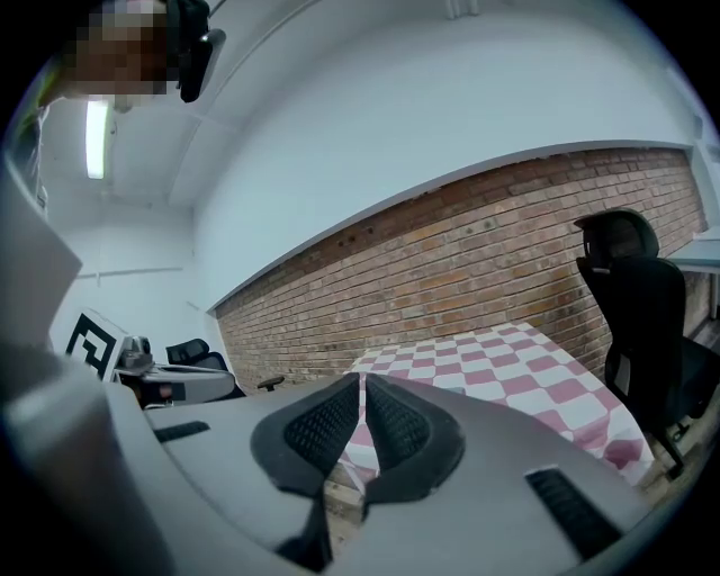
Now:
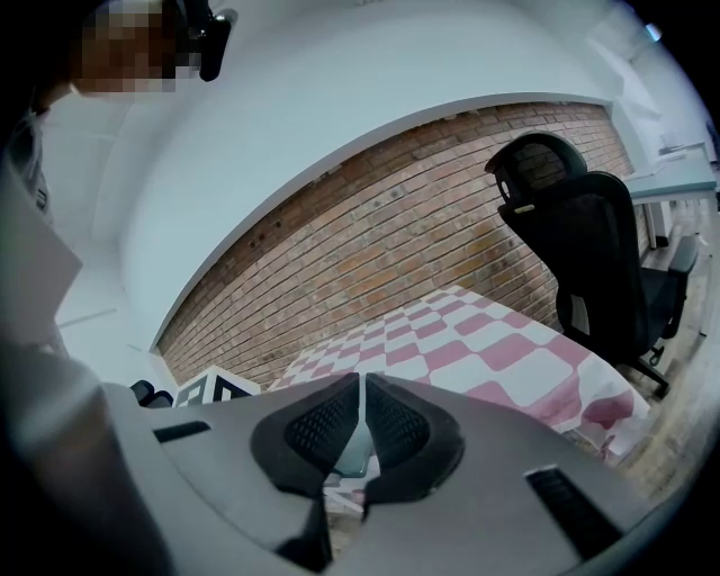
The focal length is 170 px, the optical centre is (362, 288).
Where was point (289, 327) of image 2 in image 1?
[359, 326]
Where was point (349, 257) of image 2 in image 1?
[434, 275]
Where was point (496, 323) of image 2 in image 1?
[560, 367]
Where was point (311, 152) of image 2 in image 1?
[417, 171]
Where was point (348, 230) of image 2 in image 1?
[438, 250]
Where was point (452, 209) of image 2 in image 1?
[536, 250]
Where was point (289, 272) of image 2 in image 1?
[373, 277]
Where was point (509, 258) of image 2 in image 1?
[575, 306]
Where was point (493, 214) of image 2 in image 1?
[570, 261]
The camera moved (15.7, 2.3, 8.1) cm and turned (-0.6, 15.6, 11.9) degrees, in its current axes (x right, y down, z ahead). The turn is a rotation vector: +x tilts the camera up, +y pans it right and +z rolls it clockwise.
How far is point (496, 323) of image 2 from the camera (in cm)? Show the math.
In image 1: (560, 367)
Lens distortion: too large to triangulate
Estimated depth ≈ 29.7 cm
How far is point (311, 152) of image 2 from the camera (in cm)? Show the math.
In image 1: (417, 171)
Lens distortion: too large to triangulate
Estimated depth ≈ 54.9 cm
